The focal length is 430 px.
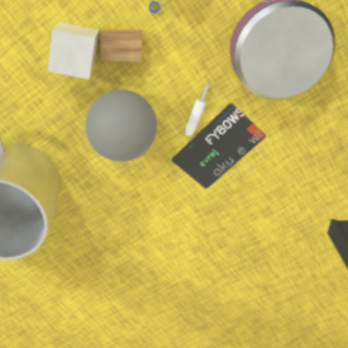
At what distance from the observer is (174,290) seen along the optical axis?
546mm

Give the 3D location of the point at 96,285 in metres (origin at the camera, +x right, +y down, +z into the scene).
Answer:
(-0.098, 0.138, 0.536)

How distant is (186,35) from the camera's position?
1.299ft

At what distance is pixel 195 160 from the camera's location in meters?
0.458

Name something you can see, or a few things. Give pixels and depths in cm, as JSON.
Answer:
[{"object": "card", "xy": [219, 146], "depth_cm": 45.1}, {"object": "can", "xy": [282, 48], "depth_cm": 37.3}, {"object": "block", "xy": [122, 45], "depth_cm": 38.2}, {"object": "plug", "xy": [196, 112], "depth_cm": 42.3}, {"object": "cube", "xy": [72, 50], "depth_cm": 35.9}]

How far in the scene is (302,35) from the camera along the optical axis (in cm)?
36.9

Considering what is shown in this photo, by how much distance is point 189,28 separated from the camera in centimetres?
39.3

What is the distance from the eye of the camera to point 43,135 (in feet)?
1.424

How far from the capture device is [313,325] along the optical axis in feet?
1.931

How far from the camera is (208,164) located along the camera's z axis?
461 mm
